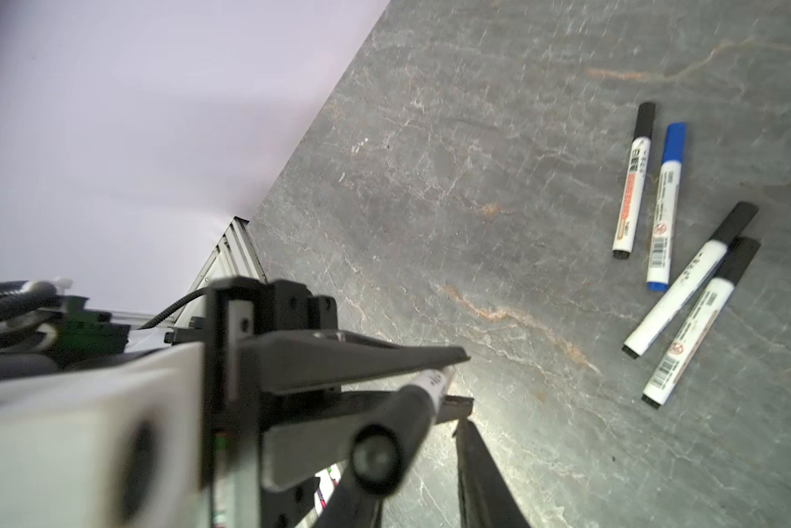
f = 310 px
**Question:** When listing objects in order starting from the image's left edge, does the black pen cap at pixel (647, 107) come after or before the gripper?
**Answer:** After.

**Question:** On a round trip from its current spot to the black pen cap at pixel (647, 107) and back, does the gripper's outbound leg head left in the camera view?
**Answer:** No.

